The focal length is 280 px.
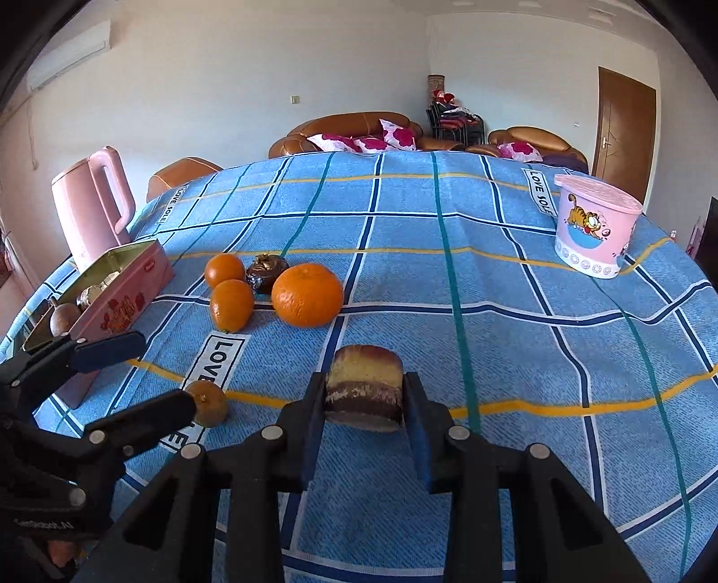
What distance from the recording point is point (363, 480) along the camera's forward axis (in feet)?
0.340

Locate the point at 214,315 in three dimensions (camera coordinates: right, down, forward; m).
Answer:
(-0.105, 0.005, 0.176)

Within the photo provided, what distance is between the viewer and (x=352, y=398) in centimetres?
9.7

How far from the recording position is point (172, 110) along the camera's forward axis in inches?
53.95

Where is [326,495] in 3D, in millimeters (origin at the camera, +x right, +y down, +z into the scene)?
(-16, 82, 100)

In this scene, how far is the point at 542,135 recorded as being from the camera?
237.7 cm

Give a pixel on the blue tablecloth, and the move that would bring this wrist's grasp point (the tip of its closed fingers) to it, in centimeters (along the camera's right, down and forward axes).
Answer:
(494, 314), offset (8.9, -3.3, 4.3)

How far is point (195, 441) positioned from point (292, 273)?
0.120 meters

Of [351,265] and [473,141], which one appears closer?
[351,265]

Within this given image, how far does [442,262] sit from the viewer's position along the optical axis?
225 millimetres

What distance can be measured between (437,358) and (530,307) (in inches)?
3.65

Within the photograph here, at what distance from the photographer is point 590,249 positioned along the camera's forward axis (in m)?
0.190

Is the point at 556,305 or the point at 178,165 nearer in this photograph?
the point at 556,305

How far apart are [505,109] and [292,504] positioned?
435.9 cm

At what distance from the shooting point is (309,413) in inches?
3.45

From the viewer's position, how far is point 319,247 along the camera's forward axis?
264mm

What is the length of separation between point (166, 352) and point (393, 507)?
18.5 cm

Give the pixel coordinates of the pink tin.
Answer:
(121, 287)

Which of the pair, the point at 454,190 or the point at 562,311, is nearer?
the point at 562,311
